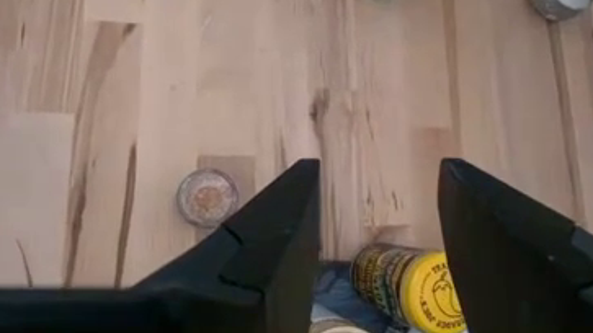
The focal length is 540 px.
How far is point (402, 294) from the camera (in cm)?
31.6
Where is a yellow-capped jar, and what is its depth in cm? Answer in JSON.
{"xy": [399, 275], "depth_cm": 32.8}
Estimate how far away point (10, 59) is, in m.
0.380
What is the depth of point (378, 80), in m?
0.462
